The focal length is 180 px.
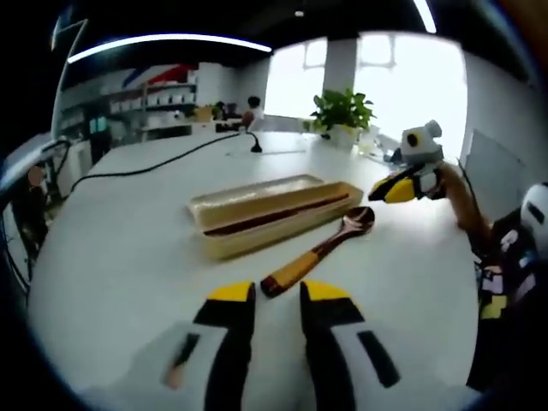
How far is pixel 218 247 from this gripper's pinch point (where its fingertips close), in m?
0.052

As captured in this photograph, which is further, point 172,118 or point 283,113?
point 283,113

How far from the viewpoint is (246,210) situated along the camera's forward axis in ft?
0.642

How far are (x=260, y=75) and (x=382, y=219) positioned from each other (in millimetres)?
4959

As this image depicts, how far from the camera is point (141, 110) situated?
3.067m

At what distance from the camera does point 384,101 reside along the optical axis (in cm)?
196.6

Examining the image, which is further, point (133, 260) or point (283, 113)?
point (283, 113)

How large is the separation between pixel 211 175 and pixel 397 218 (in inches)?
13.50

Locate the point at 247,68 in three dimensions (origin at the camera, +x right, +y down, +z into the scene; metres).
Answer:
(-0.933, -3.916, 4.110)

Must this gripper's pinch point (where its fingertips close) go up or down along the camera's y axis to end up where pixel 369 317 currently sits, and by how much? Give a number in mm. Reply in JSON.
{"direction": "down", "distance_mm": 35}

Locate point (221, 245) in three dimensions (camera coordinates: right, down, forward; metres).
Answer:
(-0.048, 0.035, 0.139)

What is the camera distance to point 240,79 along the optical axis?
4476 millimetres

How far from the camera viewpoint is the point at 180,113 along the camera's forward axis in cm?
246.0

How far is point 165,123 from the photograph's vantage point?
2.285 meters

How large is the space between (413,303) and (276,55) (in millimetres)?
4852

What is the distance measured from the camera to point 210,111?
2.480m

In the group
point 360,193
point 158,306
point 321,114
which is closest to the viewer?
point 158,306

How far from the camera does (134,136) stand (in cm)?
285.6

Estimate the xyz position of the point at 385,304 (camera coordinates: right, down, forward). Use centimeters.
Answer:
(8.7, 8.3, 11.0)

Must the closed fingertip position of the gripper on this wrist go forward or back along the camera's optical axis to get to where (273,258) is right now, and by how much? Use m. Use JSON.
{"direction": "forward", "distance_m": 0.031}

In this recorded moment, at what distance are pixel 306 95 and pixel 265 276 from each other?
3.683m

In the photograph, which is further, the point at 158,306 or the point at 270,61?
the point at 270,61

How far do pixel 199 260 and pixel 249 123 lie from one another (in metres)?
2.737

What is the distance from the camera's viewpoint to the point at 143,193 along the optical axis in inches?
9.11

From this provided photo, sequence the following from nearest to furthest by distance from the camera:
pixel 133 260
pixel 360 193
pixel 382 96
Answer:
pixel 133 260 → pixel 360 193 → pixel 382 96

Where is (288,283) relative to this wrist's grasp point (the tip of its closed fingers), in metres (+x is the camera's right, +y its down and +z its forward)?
(0.009, 0.010, 0.000)

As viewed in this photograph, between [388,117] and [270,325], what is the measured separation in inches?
110.26
